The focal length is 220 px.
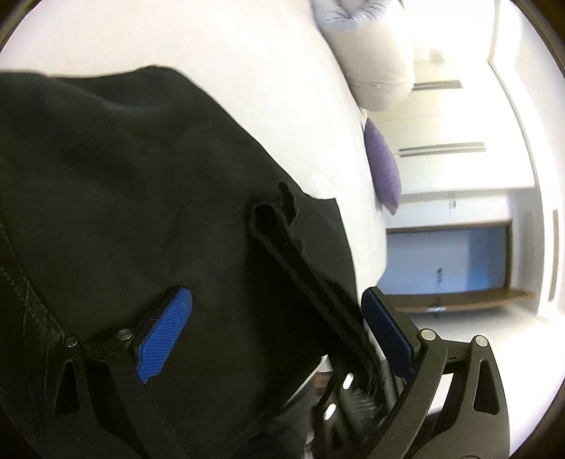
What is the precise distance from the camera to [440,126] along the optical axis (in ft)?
6.185

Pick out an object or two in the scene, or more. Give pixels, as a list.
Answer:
- white bed (275, 71)

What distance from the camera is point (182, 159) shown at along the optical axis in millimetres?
134

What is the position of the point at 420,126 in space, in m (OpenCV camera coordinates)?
(1.706, -1.215, 2.020)

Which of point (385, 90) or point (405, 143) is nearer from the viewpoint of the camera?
point (385, 90)

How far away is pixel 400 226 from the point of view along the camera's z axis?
8.050ft

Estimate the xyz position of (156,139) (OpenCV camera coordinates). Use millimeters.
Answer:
(-76, -56, 117)

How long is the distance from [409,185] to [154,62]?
8.926 feet

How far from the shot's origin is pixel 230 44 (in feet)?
0.662

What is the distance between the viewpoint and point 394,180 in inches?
37.08

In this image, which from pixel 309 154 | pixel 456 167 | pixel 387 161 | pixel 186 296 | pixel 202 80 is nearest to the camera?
pixel 186 296

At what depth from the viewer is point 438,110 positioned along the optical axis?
1.830 m

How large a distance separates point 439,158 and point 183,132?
9.286ft

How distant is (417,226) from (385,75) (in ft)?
7.051

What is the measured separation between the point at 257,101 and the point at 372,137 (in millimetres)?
878

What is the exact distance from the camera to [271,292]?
18.0 cm

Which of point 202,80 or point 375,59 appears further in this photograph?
point 375,59

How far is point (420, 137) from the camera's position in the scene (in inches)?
81.02
